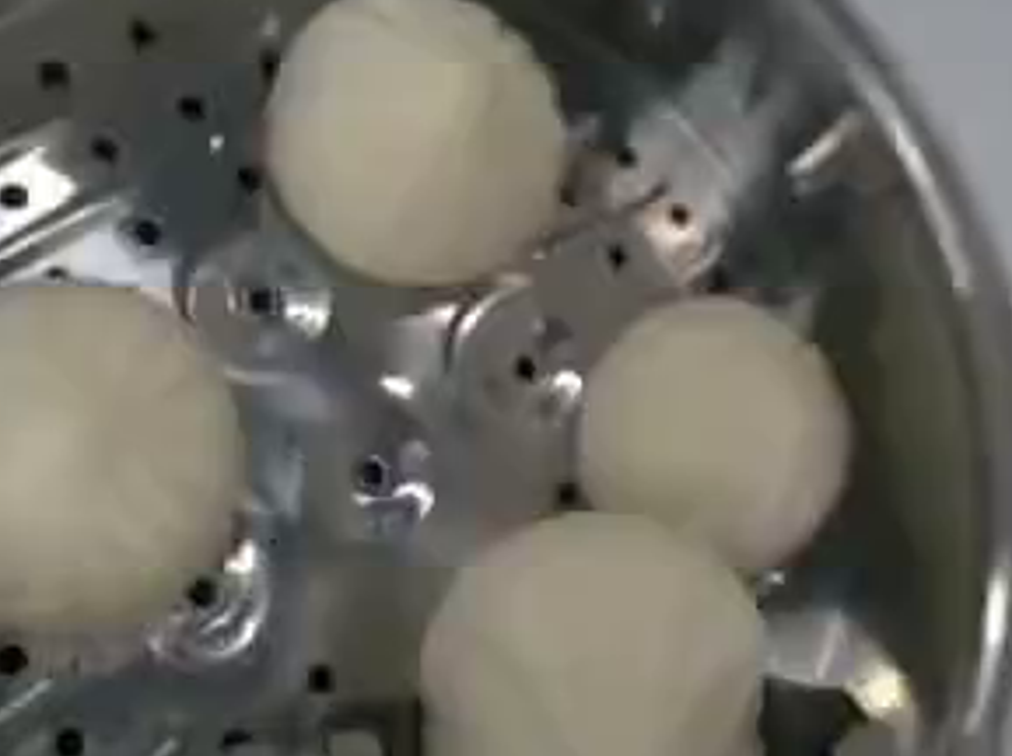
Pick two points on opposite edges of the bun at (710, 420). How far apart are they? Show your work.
Actual span ~ 6.8 cm
Edges: (596, 370), (843, 479)
Span in the image = sqrt((843 - 596)**2 + (479 - 370)**2) = 270 px
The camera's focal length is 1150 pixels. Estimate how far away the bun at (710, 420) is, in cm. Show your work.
Distance from the camera = focal length * actual span / span in the image = 1150 * 6.8 / 270 = 29.0 cm
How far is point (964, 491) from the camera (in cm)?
27.8
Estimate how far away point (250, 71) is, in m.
0.297
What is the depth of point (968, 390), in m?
0.278
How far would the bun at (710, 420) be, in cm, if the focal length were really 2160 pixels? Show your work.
Distance from the camera = focal length * actual span / span in the image = 2160 * 6.8 / 270 = 54.4 cm
